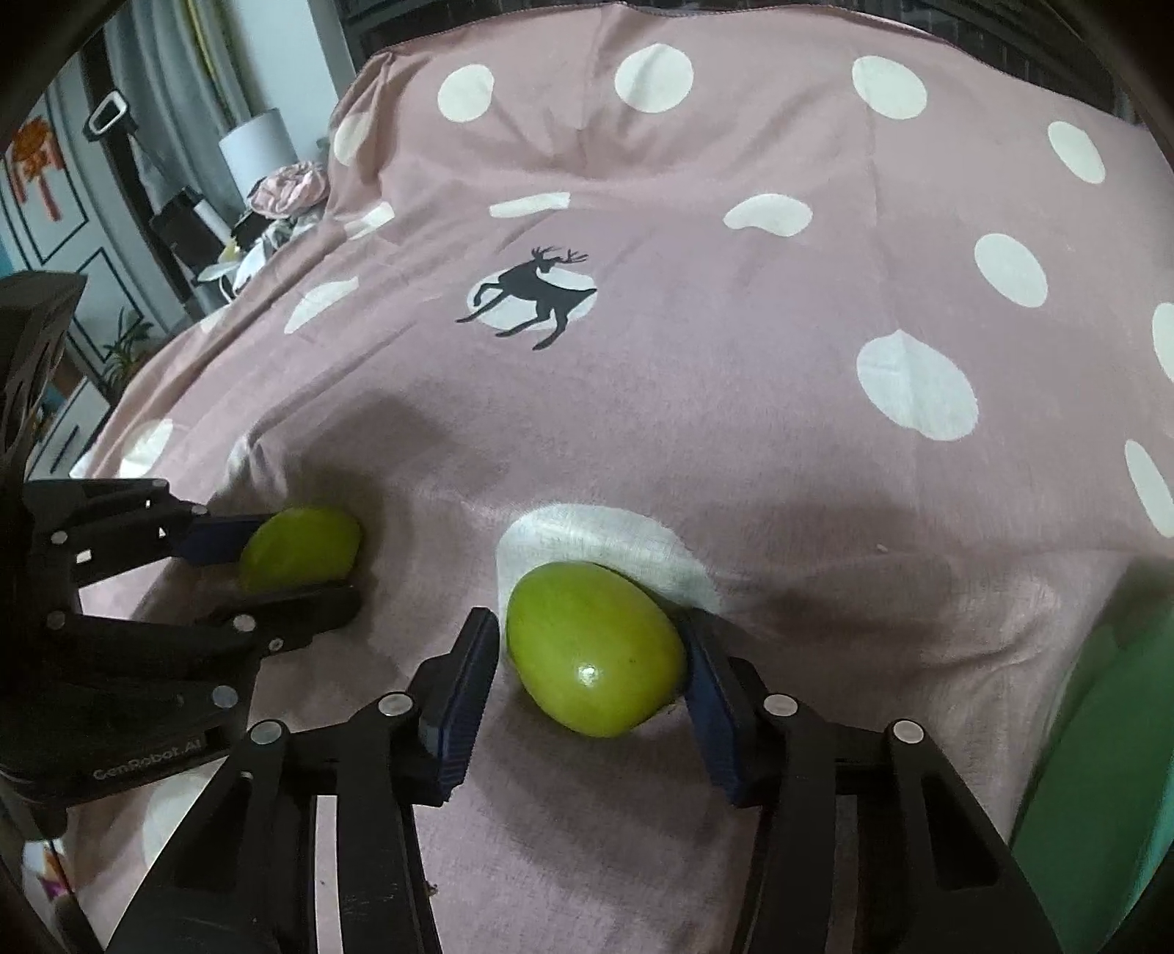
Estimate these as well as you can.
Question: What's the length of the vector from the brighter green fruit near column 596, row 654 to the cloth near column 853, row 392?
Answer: roughly 15.4 cm

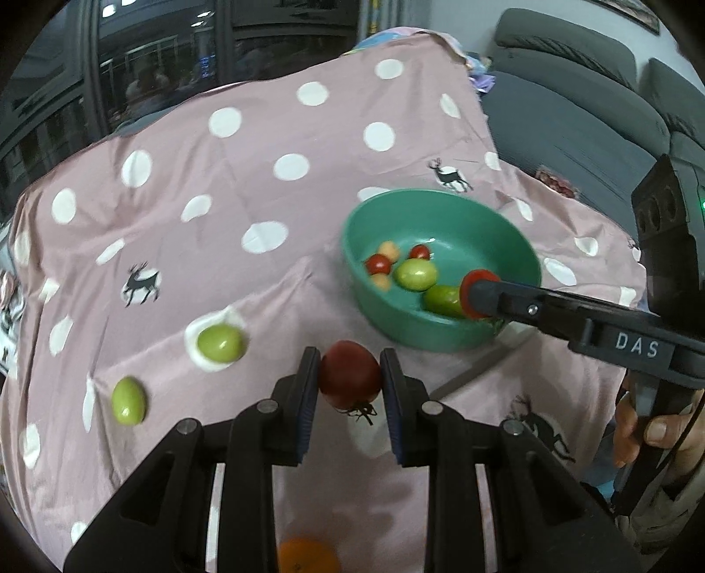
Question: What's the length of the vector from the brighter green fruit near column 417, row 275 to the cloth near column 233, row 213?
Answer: roughly 31.3 cm

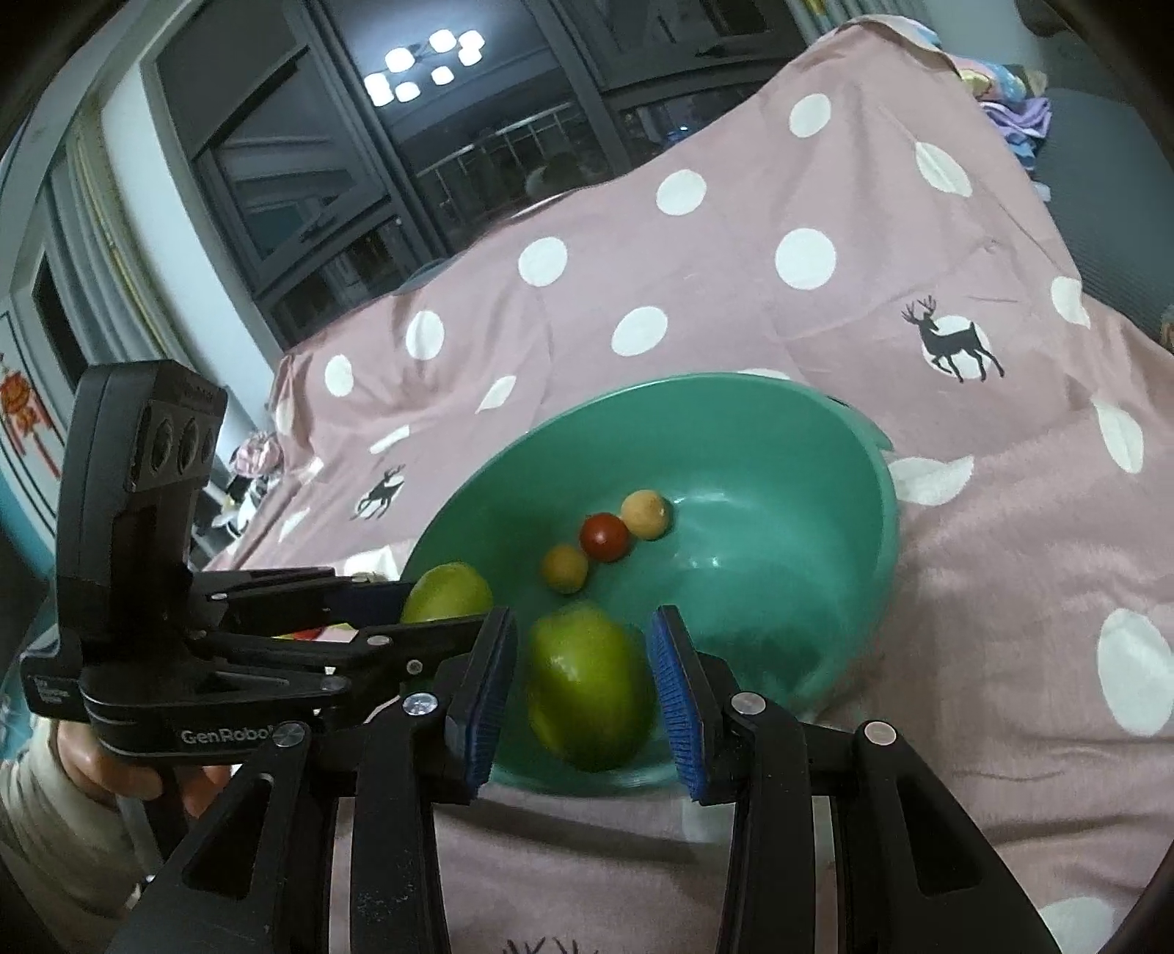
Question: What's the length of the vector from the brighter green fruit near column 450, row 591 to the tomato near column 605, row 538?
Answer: roughly 11.5 cm

